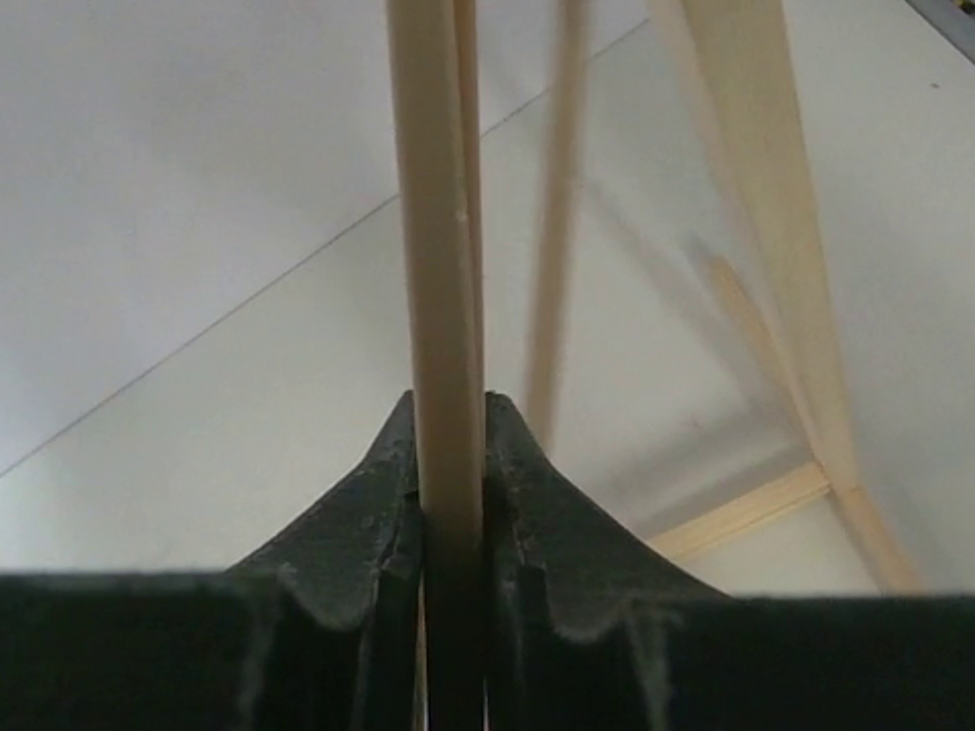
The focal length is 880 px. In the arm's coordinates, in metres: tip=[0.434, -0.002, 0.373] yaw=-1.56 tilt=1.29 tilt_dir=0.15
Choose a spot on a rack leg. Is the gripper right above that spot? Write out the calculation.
Rack leg: at (429, 226)
Spot straight below the gripper: (755, 562)
Offset right in the picture ≈ 0.023 m (as if seen from straight overhead; perspective puts the point's pixel left of the landing spot)
Offset up in the picture ≈ 0.003 m
Picture right, in the arm's axes = (cos(yaw), sin(yaw)) = (cos(-1.56), sin(-1.56)) = (0.011, -1.000)
Picture up, in the arm's axes = (-sin(yaw), cos(yaw)) = (1.000, 0.011)
Move = offset right · picture right + offset up · picture up = 0.023 · (0.011, -1.000) + 0.003 · (1.000, 0.011) = (0.003, -0.023) m
Target = tip + move = (0.434, -0.002) + (0.003, -0.023) = (0.437, -0.025) m
Length of the move = √(0.003² + (-0.023)²) = 0.023 m
Lined up (within 0.02 m)? 0.023 ≥ 0.02, so no
